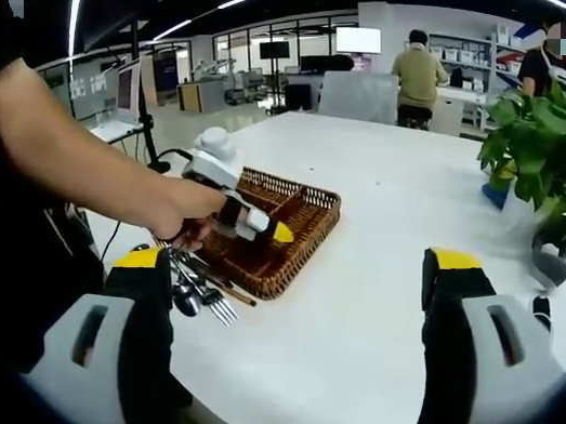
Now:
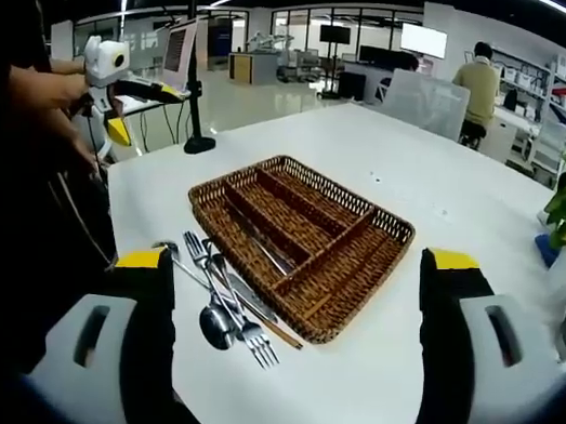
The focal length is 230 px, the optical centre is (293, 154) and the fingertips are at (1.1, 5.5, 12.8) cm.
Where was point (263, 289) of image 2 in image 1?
[219, 264]
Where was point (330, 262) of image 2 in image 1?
[271, 235]
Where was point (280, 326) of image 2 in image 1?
[236, 289]
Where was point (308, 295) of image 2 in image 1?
[257, 263]
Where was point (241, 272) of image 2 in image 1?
[200, 254]
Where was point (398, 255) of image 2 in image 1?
[324, 217]
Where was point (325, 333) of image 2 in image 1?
[274, 290]
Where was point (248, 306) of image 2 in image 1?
[208, 278]
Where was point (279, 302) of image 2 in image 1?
[234, 271]
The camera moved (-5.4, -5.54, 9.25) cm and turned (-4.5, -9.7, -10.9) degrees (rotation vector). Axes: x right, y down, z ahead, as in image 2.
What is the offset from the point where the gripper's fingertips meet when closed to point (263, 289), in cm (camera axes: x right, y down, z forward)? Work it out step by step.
Match in image 1: (219, 264)
Lens distortion: too large to triangulate
Estimated depth ≈ 25.9 cm
Right of the camera ≈ -3.9 cm
Down from the camera ≈ 17.5 cm
Offset = (right, down, depth) - fingertips = (-3.9, 17.5, 25.9) - (1.1, 5.5, 12.8) = (-5.0, 12.0, 13.1) cm
If I closed now, would that point be between the fingertips? no
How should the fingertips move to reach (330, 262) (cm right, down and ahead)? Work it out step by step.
Match in image 1: (271, 235)
Lens distortion: too large to triangulate
Estimated depth ≈ 33.4 cm
Right of the camera ≈ 6.0 cm
Down from the camera ≈ 17.2 cm
Offset = (right, down, depth) - fingertips = (6.0, 17.2, 33.4) - (1.1, 5.5, 12.8) = (4.9, 11.7, 20.6) cm
If I closed now, would that point be between the fingertips? no
